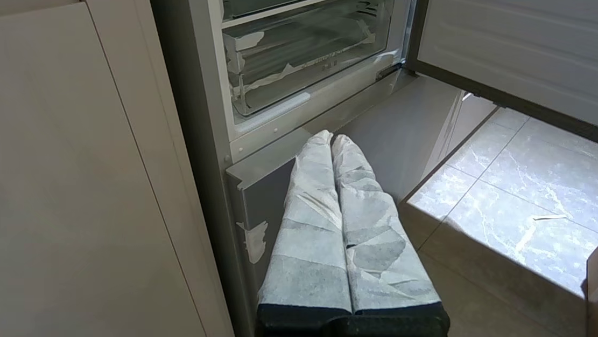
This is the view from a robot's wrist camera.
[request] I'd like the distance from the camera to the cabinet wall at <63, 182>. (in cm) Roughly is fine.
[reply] 42 centimetres
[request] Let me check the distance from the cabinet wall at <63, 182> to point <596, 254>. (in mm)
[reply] 1707 millimetres
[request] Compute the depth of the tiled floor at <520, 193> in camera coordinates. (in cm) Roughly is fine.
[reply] 171 centimetres
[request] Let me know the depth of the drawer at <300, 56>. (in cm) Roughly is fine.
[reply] 62 centimetres
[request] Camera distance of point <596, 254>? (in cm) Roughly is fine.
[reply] 132 centimetres
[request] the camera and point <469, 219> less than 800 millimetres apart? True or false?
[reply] false
